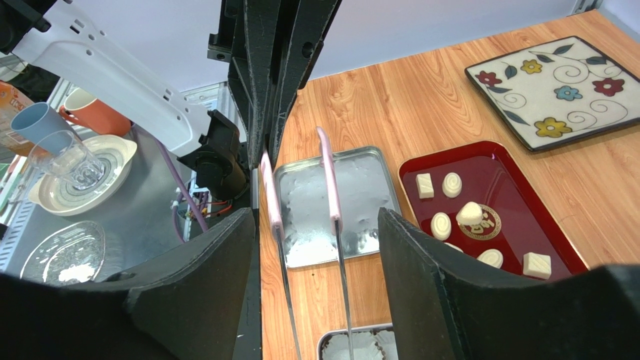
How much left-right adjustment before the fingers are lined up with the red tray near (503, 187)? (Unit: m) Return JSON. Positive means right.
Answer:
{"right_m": 0.271}
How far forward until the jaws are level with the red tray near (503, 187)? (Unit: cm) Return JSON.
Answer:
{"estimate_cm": 20.3}
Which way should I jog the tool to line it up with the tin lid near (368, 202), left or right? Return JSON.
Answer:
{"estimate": "right"}
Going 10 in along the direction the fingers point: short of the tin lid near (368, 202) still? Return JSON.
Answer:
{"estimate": false}
